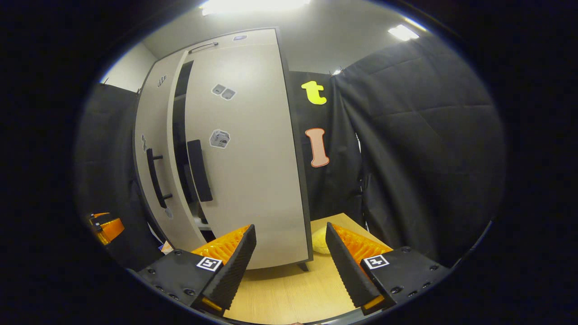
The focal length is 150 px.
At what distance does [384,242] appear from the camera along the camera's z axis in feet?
2.407

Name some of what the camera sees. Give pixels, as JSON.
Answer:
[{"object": "wooden table", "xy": [289, 289]}]

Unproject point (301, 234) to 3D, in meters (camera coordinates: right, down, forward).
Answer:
(0.035, 0.221, 0.366)

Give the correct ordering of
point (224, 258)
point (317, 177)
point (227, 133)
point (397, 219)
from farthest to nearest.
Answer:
point (317, 177) → point (397, 219) → point (227, 133) → point (224, 258)

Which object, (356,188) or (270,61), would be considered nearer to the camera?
(270,61)

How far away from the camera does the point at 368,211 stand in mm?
929

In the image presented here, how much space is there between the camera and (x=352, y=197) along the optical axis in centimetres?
106.0

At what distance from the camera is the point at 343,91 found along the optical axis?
104.3cm

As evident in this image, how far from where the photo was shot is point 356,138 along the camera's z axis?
104.8 centimetres

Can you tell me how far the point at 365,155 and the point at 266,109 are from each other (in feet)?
3.090

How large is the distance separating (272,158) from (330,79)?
50.47 inches

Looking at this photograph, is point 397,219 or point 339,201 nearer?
point 397,219

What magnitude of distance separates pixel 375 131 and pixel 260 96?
33.55 inches

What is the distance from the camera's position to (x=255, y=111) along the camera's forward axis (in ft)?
0.931

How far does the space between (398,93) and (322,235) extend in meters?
0.974

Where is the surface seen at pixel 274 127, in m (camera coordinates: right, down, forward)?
(-0.032, -0.094, 0.304)

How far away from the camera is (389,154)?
74.8 cm

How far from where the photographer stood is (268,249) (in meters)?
0.336
